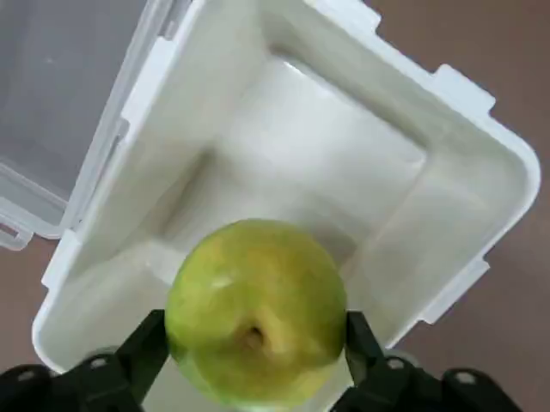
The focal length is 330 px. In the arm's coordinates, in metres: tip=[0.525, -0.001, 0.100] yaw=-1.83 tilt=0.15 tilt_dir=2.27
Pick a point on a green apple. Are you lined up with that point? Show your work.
Green apple: pixel (254, 311)
Spot straight below the gripper: (258, 318)
Offset right in the image ≈ 0.004 m
Offset up in the image ≈ 0.024 m
Image right, in the arm's axes = (cos(yaw), sin(yaw)) = (cos(-1.83), sin(-1.83)) = (-0.256, -0.967)
Image up, in the arm's axes = (-sin(yaw), cos(yaw)) = (0.967, -0.256)
Move = offset right · image right + offset up · image up = 0.004 · (-0.256, -0.967) + 0.024 · (0.967, -0.256) = (0.022, -0.010) m
New position = tip + move = (0.525, -0.001) + (0.022, -0.010) = (0.547, -0.011) m
Length of the move = √(0.022² + (-0.010)²) = 0.024 m
Lined up (within 0.02 m)? 0.024 ≥ 0.02, so no
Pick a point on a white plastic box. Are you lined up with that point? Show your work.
White plastic box: pixel (480, 172)
Spot straight below the gripper: (258, 318)
Offset right in the image ≈ 0.100 m
Offset up in the image ≈ 0.066 m
Image right, in the arm's axes = (cos(yaw), sin(yaw)) = (cos(-1.83), sin(-1.83)) = (-0.256, -0.967)
Image up, in the arm's axes = (-sin(yaw), cos(yaw)) = (0.967, -0.256)
Move = offset right · image right + offset up · image up = 0.100 · (-0.256, -0.967) + 0.066 · (0.967, -0.256) = (0.038, -0.114) m
New position = tip + move = (0.525, -0.001) + (0.038, -0.114) = (0.563, -0.115) m
Length of the move = √(0.038² + (-0.114)²) = 0.120 m
Lined up (within 0.02 m)? 0.120 ≥ 0.02, so no
